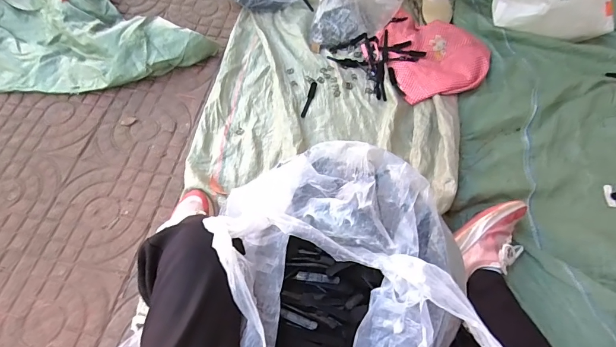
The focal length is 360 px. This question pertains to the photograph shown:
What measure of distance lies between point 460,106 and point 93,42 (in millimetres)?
1079

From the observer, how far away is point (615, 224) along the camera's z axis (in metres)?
0.86

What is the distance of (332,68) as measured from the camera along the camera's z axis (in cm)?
110.6

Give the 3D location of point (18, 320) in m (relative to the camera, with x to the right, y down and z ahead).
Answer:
(-0.600, 0.304, 0.755)

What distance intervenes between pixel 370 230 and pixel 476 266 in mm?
426

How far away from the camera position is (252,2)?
1185 millimetres

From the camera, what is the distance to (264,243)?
0.46m

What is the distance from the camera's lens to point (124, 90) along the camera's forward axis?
107.2 centimetres

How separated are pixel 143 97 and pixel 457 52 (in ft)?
3.00

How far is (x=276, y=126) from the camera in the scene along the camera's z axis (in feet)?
3.24

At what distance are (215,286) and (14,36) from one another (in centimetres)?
133.8

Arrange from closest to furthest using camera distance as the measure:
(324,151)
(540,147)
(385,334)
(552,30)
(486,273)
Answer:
(385,334)
(324,151)
(486,273)
(540,147)
(552,30)

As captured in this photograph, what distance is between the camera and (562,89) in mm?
1012

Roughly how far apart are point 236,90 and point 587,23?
1.02 metres

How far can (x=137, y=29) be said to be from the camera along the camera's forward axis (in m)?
1.06

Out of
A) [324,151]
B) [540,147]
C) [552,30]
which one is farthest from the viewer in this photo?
[552,30]

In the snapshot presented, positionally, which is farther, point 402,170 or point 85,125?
point 85,125

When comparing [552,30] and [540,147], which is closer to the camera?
[540,147]

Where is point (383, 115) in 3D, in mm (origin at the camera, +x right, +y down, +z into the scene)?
(208, -159, 1001)

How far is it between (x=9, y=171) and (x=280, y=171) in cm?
86.7

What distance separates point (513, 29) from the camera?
112.5 cm

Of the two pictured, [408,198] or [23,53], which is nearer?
[408,198]

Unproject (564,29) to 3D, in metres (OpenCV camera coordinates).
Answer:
(0.744, -0.418, 1.060)
